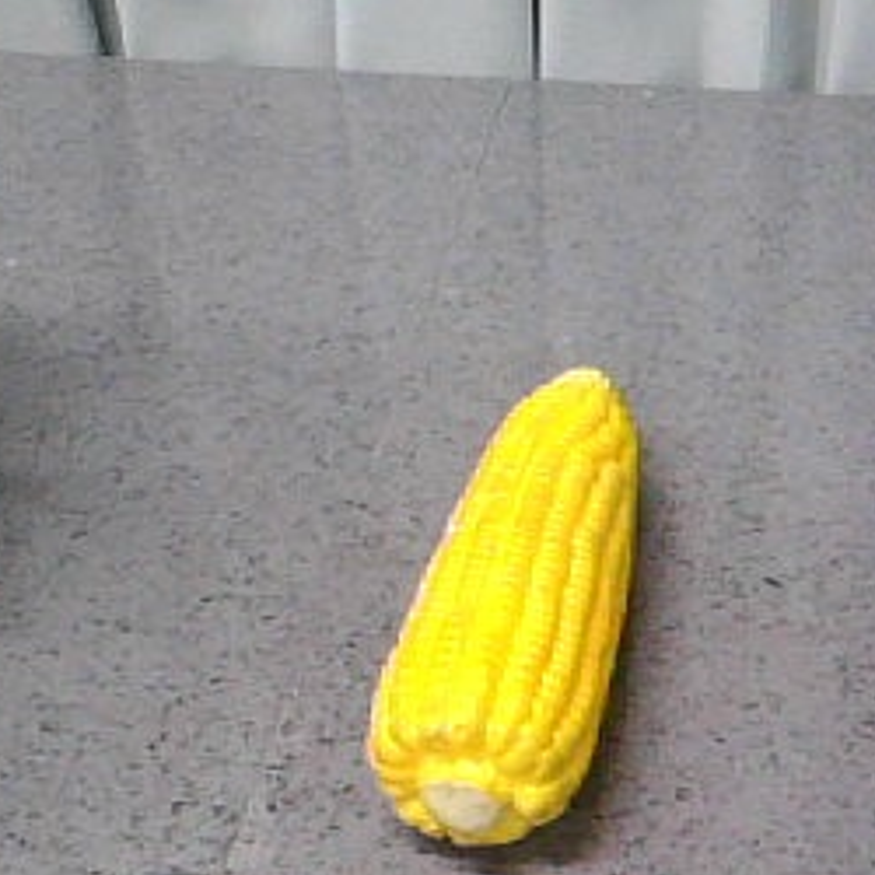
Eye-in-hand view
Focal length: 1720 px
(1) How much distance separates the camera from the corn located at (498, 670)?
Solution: Close to 38.3 cm.
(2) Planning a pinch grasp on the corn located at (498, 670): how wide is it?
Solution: That'd be about 4.9 cm.
